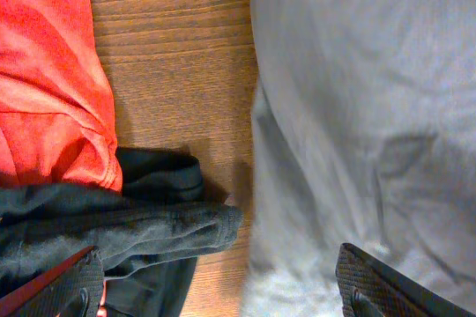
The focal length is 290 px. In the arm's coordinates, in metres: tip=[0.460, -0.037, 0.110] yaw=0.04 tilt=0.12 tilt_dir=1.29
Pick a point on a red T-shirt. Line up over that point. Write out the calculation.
Red T-shirt: pixel (28, 131)
Going straight down, the gripper lands at: (215, 149)
Offset right in the image ≈ -0.118 m
Offset up in the image ≈ 0.019 m
Image right, in the arm's axes = (cos(yaw), sin(yaw)) = (cos(0.04), sin(0.04)) = (0.999, 0.040)
Image up, in the arm's axes = (-sin(yaw), cos(yaw)) = (-0.040, 0.999)
Move = offset right · image right + offset up · image up = -0.118 · (0.999, 0.040) + 0.019 · (-0.040, 0.999) = (-0.119, 0.014) m
New position = tip + move = (0.460, -0.037) + (-0.119, 0.014) = (0.341, -0.023) m
Distance to move = √((-0.119)² + 0.014²) = 0.120 m
Lined up to begin with (within 0.02 m)? 0.120 ≥ 0.02, so no
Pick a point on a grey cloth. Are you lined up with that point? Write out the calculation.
Grey cloth: pixel (378, 109)
Going straight down, the gripper lands at: (215, 149)
Offset right in the image ≈ 0.117 m
Offset up in the image ≈ 0.029 m
Image right, in the arm's axes = (cos(yaw), sin(yaw)) = (cos(0.04), sin(0.04)) = (0.999, 0.040)
Image up, in the arm's axes = (-sin(yaw), cos(yaw)) = (-0.040, 0.999)
Move = offset right · image right + offset up · image up = 0.117 · (0.999, 0.040) + 0.029 · (-0.040, 0.999) = (0.116, 0.034) m
New position = tip + move = (0.460, -0.037) + (0.116, 0.034) = (0.576, -0.003) m
Distance to move = √(0.116² + 0.034²) = 0.121 m
Lined up (within 0.02 m)? 0.121 ≥ 0.02, so no
